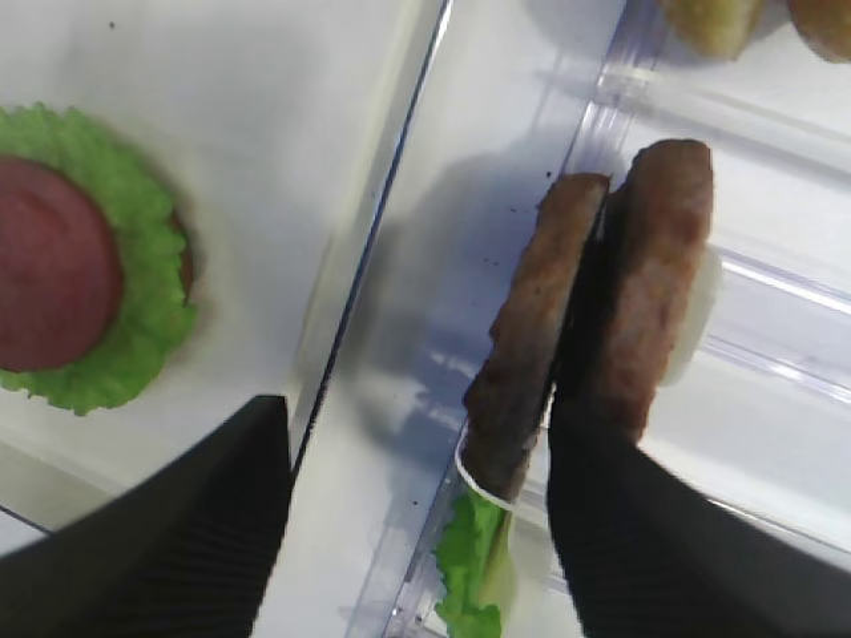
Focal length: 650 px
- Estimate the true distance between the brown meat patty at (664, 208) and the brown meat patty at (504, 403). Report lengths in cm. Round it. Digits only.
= 5
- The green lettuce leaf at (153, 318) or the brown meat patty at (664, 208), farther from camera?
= green lettuce leaf
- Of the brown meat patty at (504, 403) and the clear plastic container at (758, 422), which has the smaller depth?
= brown meat patty
